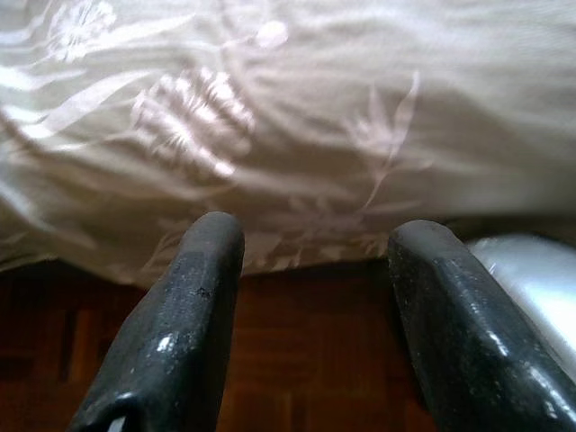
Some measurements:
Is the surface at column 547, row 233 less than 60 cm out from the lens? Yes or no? yes
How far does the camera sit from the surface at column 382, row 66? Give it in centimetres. ~22.7 cm
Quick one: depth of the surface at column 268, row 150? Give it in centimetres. ~23.8 cm
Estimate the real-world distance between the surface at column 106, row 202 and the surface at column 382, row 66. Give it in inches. ~8.3 in
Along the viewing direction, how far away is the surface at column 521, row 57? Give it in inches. ~8.4 in
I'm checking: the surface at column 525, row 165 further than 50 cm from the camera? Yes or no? no
